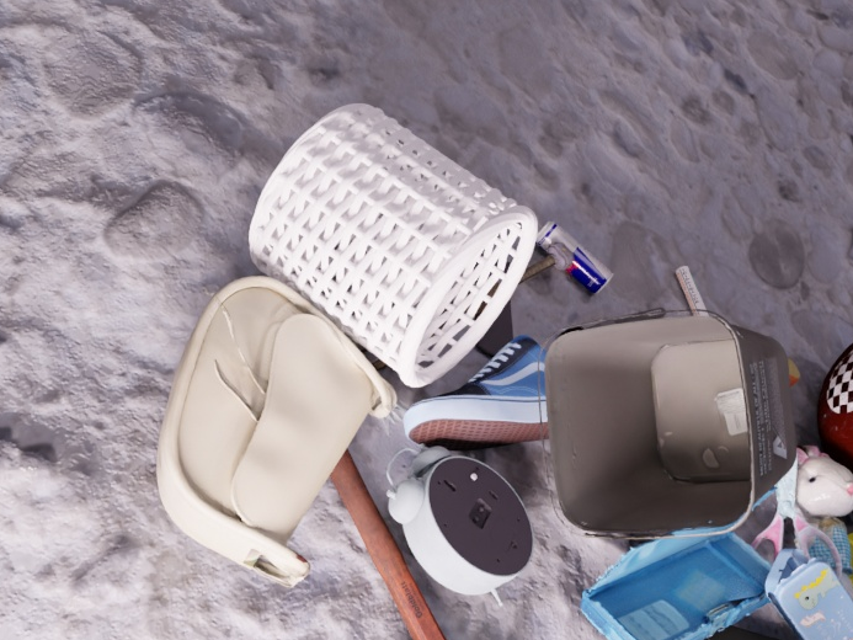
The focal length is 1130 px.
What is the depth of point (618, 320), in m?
1.258
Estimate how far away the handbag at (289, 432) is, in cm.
93.1
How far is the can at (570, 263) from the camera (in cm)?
126.3
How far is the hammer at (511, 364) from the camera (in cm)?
114.8
